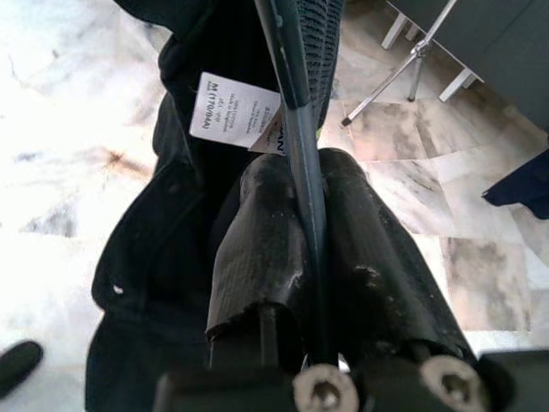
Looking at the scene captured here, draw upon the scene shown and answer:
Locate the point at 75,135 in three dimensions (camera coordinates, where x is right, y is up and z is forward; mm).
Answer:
(-556, 183, 953)

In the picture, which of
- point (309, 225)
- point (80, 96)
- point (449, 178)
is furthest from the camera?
point (449, 178)

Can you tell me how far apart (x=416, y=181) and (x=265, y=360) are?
1.270 metres

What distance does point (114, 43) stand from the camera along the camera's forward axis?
1158 millimetres

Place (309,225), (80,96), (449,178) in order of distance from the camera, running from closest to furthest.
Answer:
1. (309,225)
2. (80,96)
3. (449,178)

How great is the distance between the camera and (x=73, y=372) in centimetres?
68.8

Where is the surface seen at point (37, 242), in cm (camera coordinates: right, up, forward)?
(-55.2, -9.4, 79.5)

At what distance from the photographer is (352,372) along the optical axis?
2.44 inches

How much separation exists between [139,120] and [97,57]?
0.289 meters

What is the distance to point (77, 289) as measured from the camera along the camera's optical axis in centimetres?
76.8

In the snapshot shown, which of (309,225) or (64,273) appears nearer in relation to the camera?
(309,225)

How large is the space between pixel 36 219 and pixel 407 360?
3.159 feet

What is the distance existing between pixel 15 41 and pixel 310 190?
135.2cm

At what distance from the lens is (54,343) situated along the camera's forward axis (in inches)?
27.82

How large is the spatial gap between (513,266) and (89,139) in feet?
4.524

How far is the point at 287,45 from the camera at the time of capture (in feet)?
0.200

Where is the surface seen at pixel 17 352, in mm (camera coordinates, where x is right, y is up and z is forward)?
(-497, -289, 662)

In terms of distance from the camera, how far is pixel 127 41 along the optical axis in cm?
117.8

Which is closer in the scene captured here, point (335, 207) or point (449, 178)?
point (335, 207)

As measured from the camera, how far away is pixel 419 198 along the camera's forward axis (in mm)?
1187

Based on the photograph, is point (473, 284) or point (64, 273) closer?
point (64, 273)

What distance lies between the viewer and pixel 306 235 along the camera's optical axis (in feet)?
0.210

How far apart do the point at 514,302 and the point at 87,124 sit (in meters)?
1.383
